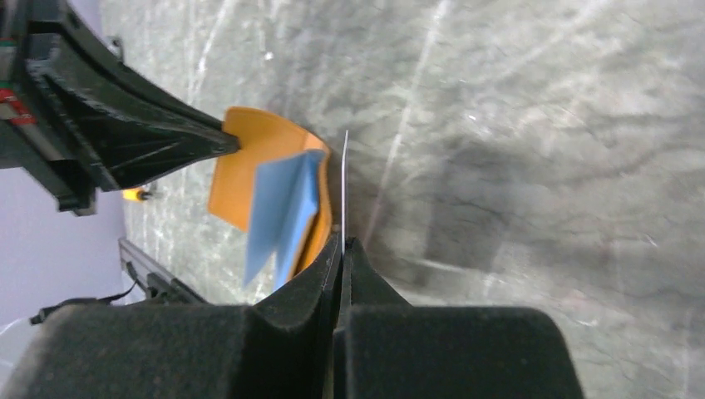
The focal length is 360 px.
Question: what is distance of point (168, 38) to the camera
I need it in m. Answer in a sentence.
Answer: It's about 0.408m away.

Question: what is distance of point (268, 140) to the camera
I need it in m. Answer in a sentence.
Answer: It's about 0.250m away.

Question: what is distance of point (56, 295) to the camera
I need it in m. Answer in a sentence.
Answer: It's about 0.642m away.

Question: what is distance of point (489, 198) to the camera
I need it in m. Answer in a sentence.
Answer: It's about 0.167m away.

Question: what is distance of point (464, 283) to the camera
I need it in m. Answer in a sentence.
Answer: It's about 0.182m away.

